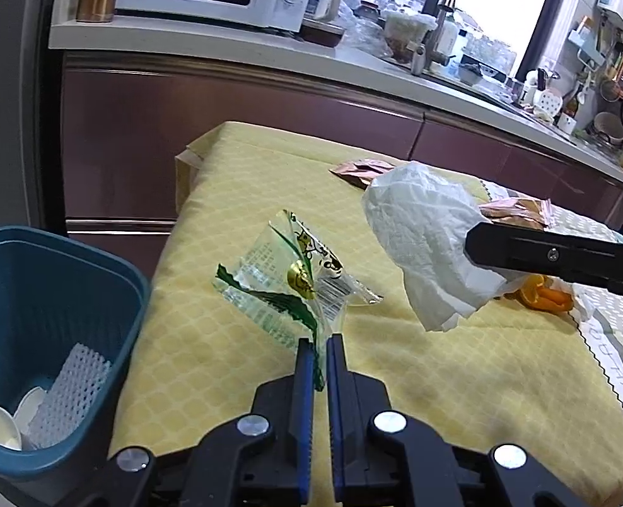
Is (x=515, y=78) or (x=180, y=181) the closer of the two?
(x=180, y=181)

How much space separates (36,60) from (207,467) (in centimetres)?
65.1

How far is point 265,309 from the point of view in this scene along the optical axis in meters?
0.135

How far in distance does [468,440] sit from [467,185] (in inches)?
15.35

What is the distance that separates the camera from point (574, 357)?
27.3 cm

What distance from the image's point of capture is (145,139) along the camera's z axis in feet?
2.046

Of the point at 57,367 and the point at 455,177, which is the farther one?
the point at 455,177

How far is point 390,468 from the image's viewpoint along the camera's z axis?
7.1 centimetres

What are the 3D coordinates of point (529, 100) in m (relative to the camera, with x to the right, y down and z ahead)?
(1.083, -0.761, 1.609)

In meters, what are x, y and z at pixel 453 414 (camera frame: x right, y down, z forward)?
(0.081, 0.092, 0.198)

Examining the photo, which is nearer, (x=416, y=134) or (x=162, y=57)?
(x=162, y=57)

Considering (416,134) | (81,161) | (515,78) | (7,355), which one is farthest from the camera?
(515,78)

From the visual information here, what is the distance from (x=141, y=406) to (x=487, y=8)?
1.922 meters

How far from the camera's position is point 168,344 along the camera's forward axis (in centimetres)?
18.3

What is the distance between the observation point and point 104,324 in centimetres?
31.8

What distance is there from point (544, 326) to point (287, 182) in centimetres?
27.3

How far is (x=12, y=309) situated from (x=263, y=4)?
0.724 metres

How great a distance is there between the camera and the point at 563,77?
154.7 centimetres

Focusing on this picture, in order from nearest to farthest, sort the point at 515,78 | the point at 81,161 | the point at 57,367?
1. the point at 57,367
2. the point at 81,161
3. the point at 515,78

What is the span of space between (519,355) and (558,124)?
6.259 feet

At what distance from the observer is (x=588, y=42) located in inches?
54.57

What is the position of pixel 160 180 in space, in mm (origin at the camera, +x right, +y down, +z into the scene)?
(-284, -135, 684)

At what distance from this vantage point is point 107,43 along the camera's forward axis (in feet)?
1.598
